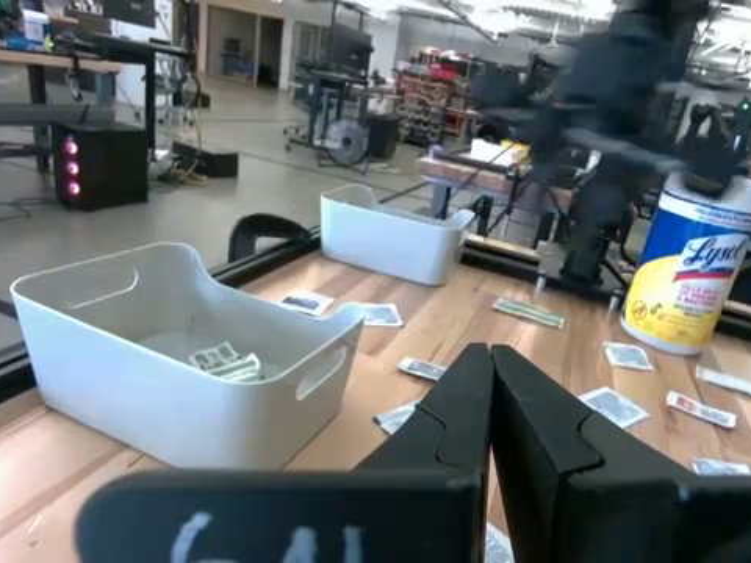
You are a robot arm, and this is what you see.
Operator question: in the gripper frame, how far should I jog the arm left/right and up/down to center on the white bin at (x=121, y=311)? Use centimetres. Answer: 26.5 centimetres left, 9.4 centimetres down
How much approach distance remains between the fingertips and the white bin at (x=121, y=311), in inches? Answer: 10.3 inches
